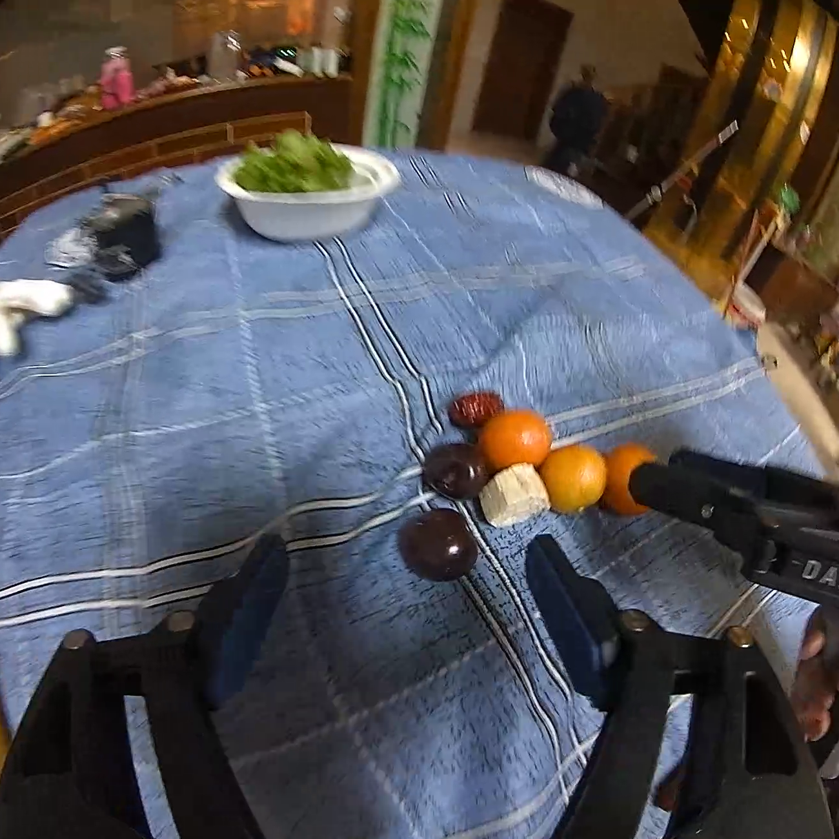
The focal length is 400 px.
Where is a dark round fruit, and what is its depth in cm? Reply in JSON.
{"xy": [436, 546], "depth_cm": 14.5}
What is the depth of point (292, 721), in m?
0.111
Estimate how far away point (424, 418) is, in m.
0.197
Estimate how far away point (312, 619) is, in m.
0.135
